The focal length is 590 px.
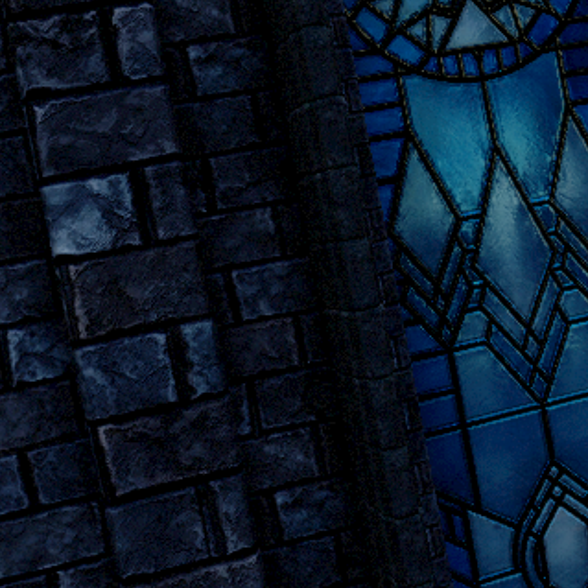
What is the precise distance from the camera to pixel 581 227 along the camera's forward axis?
2550 mm

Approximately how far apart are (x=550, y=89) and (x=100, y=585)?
2487 mm

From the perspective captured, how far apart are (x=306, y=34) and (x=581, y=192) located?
154 cm

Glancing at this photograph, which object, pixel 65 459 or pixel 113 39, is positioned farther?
pixel 65 459

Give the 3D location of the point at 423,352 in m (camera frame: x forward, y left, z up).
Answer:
(2.45, -0.51, -0.23)

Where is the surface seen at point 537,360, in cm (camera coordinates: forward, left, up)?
(256, -100, -26)

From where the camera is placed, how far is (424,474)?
1986 mm

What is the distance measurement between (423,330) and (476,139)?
81 centimetres

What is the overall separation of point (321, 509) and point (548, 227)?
1.47 metres

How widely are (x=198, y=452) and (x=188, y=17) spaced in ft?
4.41

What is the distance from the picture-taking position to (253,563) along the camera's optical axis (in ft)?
6.18

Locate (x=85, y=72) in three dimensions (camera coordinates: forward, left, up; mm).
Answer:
(1649, 615, 655)

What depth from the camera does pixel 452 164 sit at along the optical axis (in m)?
2.41

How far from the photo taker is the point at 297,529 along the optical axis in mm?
1975

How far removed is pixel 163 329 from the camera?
5.78ft

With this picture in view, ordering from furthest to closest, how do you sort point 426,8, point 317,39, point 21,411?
1. point 426,8
2. point 21,411
3. point 317,39

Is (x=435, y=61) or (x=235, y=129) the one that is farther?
(x=435, y=61)

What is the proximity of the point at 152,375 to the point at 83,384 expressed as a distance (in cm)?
20

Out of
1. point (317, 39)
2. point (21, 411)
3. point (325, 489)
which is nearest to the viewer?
point (317, 39)

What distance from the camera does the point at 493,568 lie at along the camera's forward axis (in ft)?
8.50

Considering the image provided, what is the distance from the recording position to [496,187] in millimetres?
2457

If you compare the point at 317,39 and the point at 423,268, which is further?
the point at 423,268

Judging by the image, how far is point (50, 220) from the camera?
167cm
